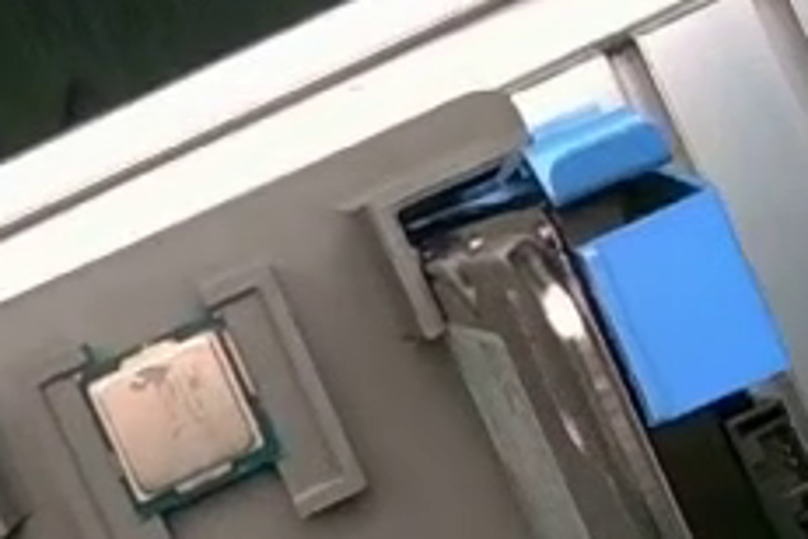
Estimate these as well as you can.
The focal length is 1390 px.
Input: Test: the processor chip width greater than 0.7 in?
A: Yes B: No
Output: A: Yes
Input: Distance of the processor chip from the lens?
A: 52.8 in B: 108.2 in C: 25.8 in D: 12.6 in
Output: D: 12.6 in
